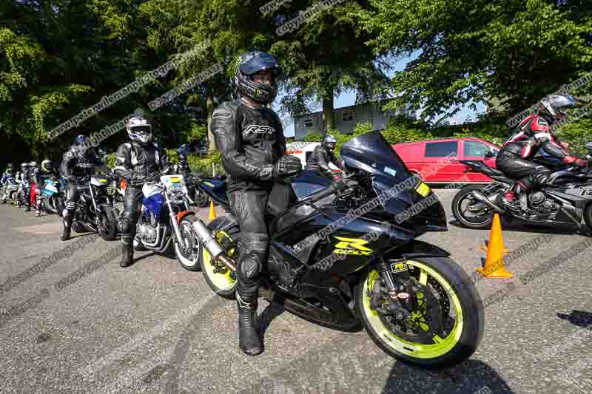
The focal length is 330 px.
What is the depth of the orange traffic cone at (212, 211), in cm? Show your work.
Opposite edges: (211, 200), (211, 220)
True span ≈ 39.4 cm
Apparent span = 220 - 200 = 20 px
Depth = focal length * true span / apparent span = 330 * 39.4 / 20 = 650.1 cm
